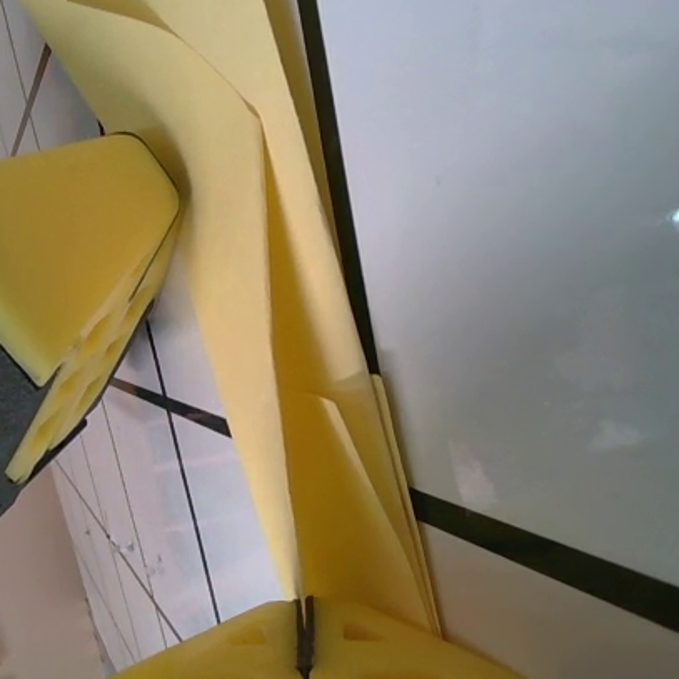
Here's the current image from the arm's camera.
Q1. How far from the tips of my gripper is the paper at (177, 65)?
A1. The gap is 0.084 m.

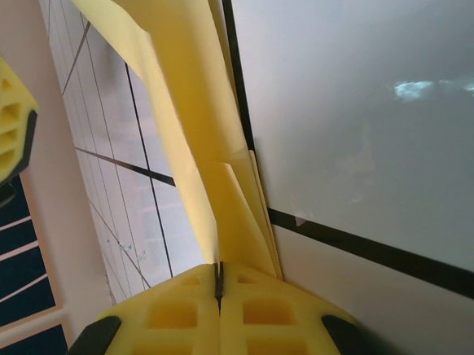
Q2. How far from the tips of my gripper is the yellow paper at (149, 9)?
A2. The gap is 0.080 m.

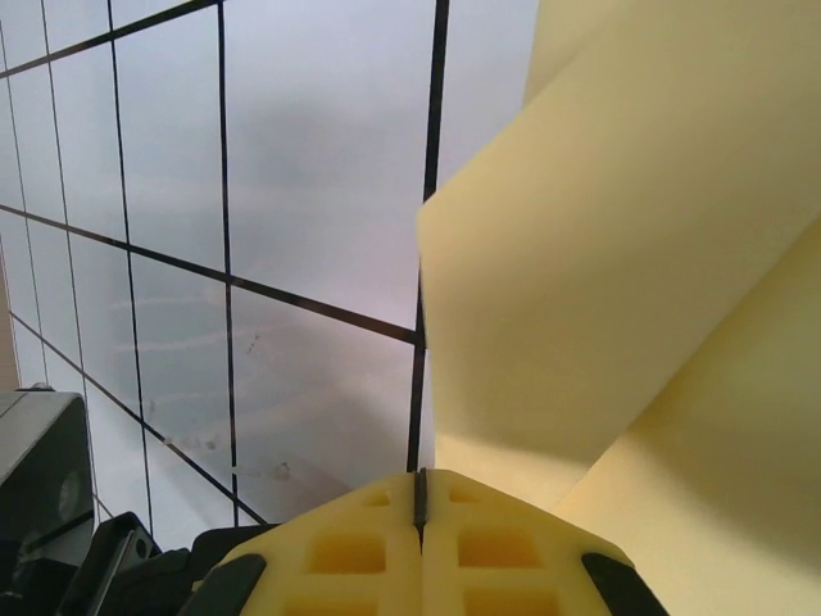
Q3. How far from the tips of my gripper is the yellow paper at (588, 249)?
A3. The gap is 0.058 m.

